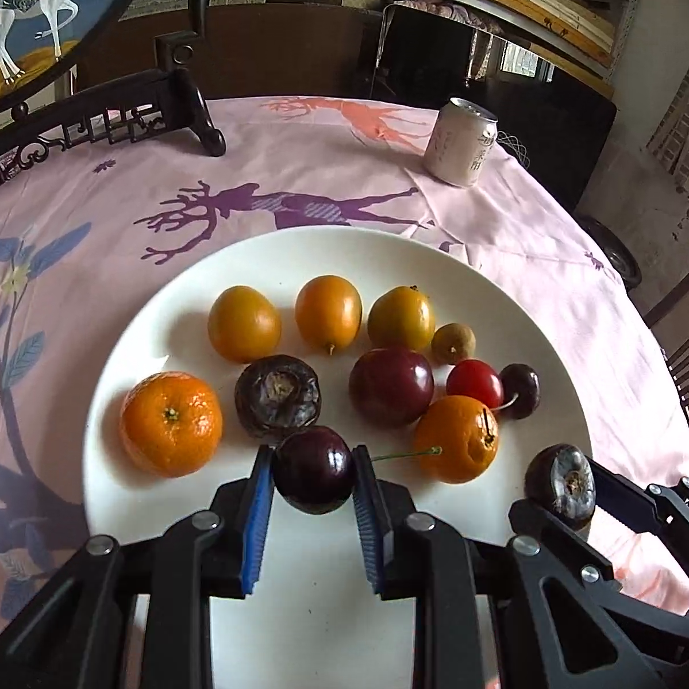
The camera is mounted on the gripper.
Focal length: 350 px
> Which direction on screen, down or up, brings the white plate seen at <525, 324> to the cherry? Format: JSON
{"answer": "down"}
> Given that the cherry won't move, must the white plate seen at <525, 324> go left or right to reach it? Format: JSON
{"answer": "left"}
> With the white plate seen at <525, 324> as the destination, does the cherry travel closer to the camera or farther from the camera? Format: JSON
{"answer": "farther"}
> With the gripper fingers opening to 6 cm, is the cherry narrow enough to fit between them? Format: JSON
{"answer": true}
